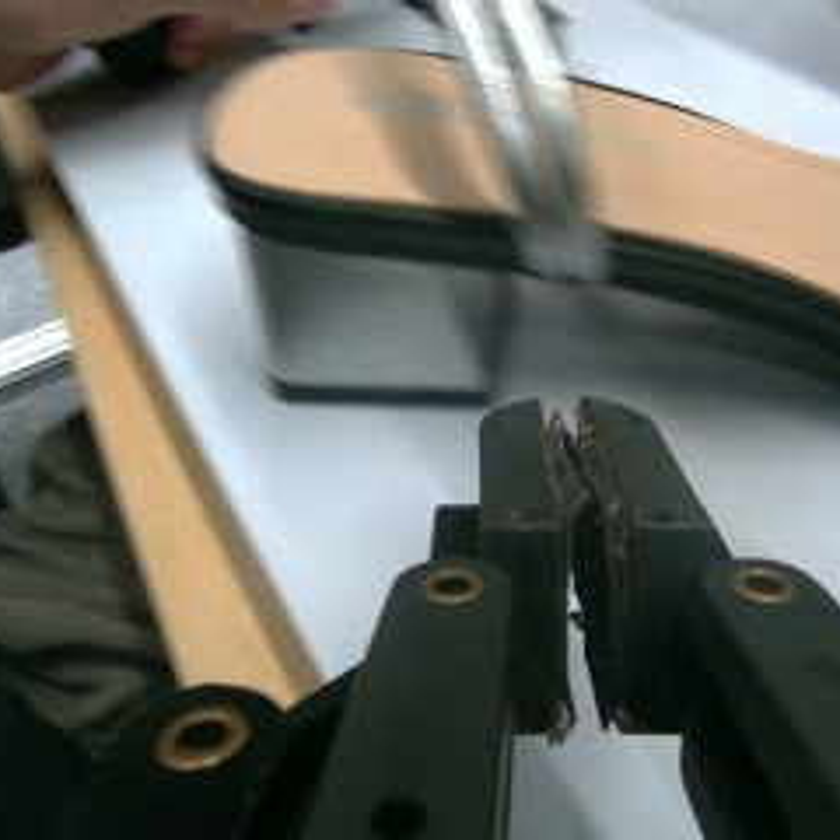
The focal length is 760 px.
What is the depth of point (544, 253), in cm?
12.1
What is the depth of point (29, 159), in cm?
26.2
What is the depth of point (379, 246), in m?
0.13
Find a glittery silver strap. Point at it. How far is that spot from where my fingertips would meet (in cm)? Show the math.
Where the fingertips would meet: at (555, 463), depth ≈ 11.2 cm
Glittery silver strap: at (540, 138), depth ≈ 11.5 cm
Forward = object depth - fingertip depth = 11.5 - 11.2 = 0.3 cm
Right of the fingertips ≈ -0.2 cm
Down from the fingertips ≈ -4.9 cm
Distance = √(forward² + right² + down²) = √(0.3² + (-0.2)² + (-4.9)²) = 4.9 cm
